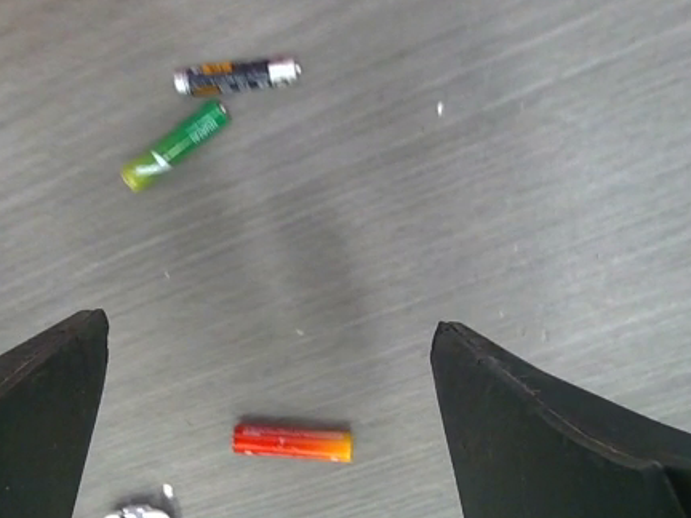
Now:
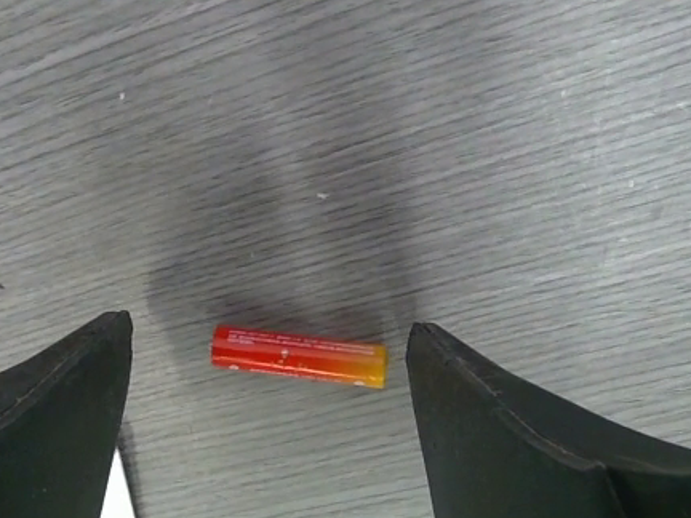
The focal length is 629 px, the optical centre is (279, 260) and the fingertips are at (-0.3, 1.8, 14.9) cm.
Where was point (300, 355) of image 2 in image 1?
[293, 441]
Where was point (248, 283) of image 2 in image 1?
[255, 394]
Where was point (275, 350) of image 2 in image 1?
[276, 439]
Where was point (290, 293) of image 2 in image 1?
[284, 399]
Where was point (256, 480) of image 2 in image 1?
out of view
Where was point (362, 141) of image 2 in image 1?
[329, 294]
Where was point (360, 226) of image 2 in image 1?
[331, 350]
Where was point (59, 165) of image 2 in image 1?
[127, 321]
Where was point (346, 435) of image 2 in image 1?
[330, 500]
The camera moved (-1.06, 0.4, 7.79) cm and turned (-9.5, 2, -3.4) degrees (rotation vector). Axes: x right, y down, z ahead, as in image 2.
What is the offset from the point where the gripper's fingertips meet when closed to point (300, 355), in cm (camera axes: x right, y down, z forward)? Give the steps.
Same point in image 1: (293, 441)
Lens distortion: small
Without the rotation = (293, 441) rotated by (9.5, -2, 3.4) degrees = (264, 332)
Disparity in x = 264 - 300 = -36 px
Pixels from centre = 264 - 279 = -15 px
Depth = (focal length * move right - pixels from centre * move ahead) / disparity = (629 * (-1.06) - (-15) * 7.79) / (-36) = (-666.74 - (-116.85)) / (-36) = -549.89 / (-36) = 15.3 cm
Right of the camera = (x - centre x) * depth / focal length = (300 - 279) * 15.3 / 629 = 0.5 cm
Down from the camera = (y - centre y) * depth / focal length = (355 - 260) * 15.3 / 629 = 2.3 cm
Offset = (right, down, depth) - fingertips = (0.5, 2.3, 15.3) - (-0.3, 1.8, 14.9) = (0.8, 0.5, 0.4) cm
Would closing now pinch that exact spot? yes
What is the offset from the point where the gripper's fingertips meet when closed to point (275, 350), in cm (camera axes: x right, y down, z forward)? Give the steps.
Same point in image 1: (276, 439)
Lens distortion: small
Without the rotation = (276, 439) rotated by (9.5, -2, 3.4) degrees = (247, 329)
Disparity in x = 247 - 275 = -28 px
Pixels from centre = 247 - 279 = -32 px
Depth = (focal length * move right - pixels from centre * move ahead) / disparity = (629 * (-1.06) - (-32) * 7.79) / (-28) = (-666.74 - (-249.28)) / (-28) = -417.46 / (-28) = 14.9 cm
Right of the camera = (x - centre x) * depth / focal length = (275 - 279) * 14.9 / 629 = -0.1 cm
Down from the camera = (y - centre y) * depth / focal length = (350 - 260) * 14.9 / 629 = 2.1 cm
Offset = (right, down, depth) - fingertips = (-0.1, 2.1, 14.9) - (-0.3, 1.8, 14.9) = (0.2, 0.3, 0.0) cm
Would closing now pinch that exact spot? yes
